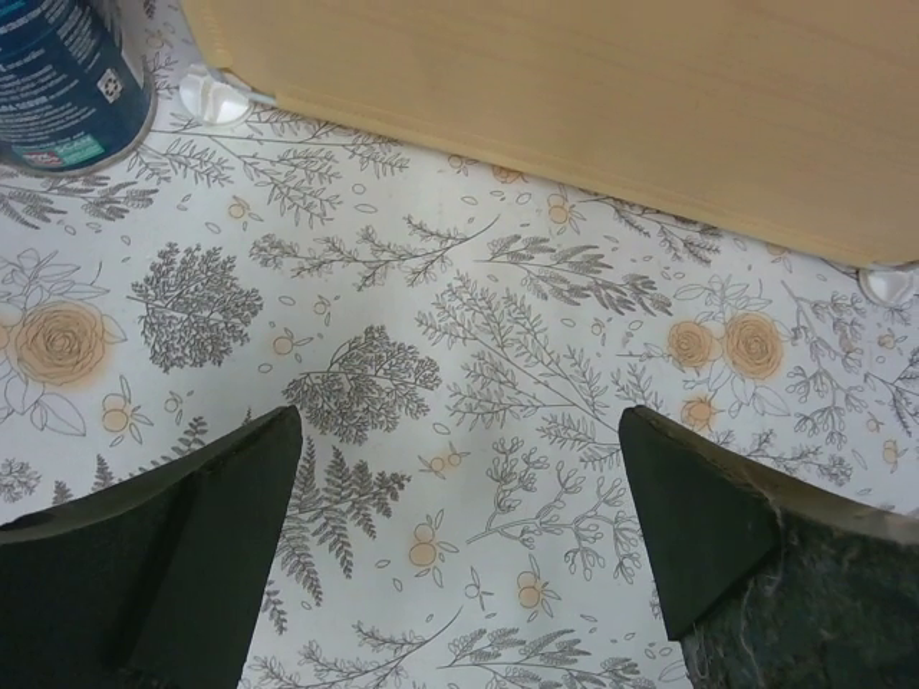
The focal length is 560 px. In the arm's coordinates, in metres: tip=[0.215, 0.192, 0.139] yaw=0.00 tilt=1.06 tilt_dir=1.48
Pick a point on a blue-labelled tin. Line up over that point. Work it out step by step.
Blue-labelled tin: at (78, 96)
Going straight down, the gripper lands at: (418, 436)
Error right in the image ≈ -0.145 m
Error up in the image ≈ 0.132 m
Image right, in the arm's axes = (cos(yaw), sin(yaw)) = (cos(0.00), sin(0.00)) = (1.000, 0.000)
Image up, in the arm's axes = (-sin(yaw), cos(yaw)) = (0.000, 1.000)
Move = error right × image right + error up × image up = -0.145 × (1.000, 0.000) + 0.132 × (0.000, 1.000) = (-0.145, 0.132) m
Goal = tip + move = (0.215, 0.192) + (-0.145, 0.132) = (0.070, 0.324) m
Length of the move = √((-0.145)² + 0.132²) = 0.196 m
Lined up before moving (within 0.02 m)? 0.196 ≥ 0.02, so no
